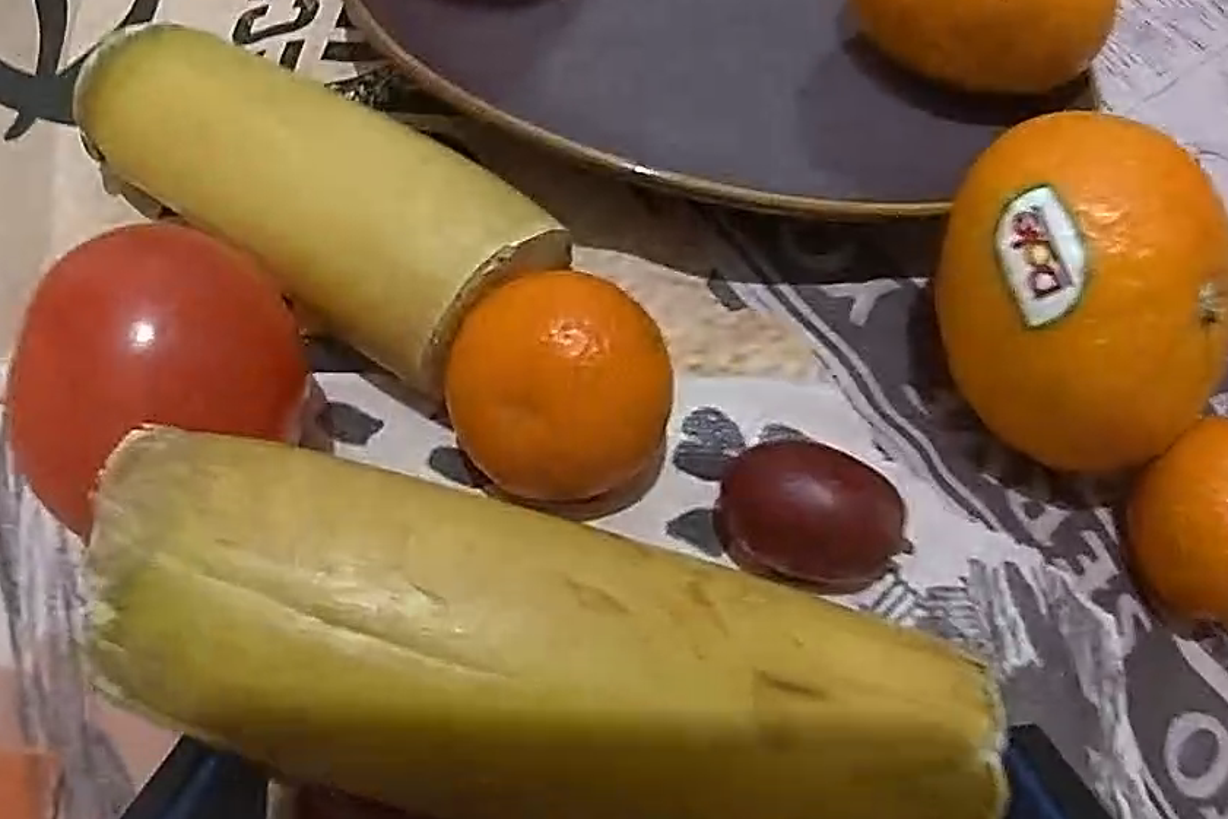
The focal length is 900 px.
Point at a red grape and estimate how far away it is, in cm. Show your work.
Position in the image: (806, 511)
Opposite edges: (719, 490), (905, 540)
Span in the image = sqrt((905 - 719)^2 + (540 - 490)^2) = 193 px
Actual span ≈ 2.9 cm
Distance = focal length * actual span / span in the image = 900 * 2.9 / 193 = 13.5 cm
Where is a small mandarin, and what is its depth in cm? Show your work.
Position in the image: (558, 380)
Opposite edges: (446, 362), (670, 418)
Span in the image = sqrt((670 - 446)^2 + (418 - 362)^2) = 231 px
Actual span ≈ 3.3 cm
Distance = focal length * actual span / span in the image = 900 * 3.3 / 231 = 12.9 cm
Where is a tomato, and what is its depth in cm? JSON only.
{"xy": [149, 365], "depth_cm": 10.6}
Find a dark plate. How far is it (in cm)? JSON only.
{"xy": [704, 81], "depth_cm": 18.6}
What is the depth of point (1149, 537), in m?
0.139
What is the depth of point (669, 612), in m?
0.091
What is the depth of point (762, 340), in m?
0.157
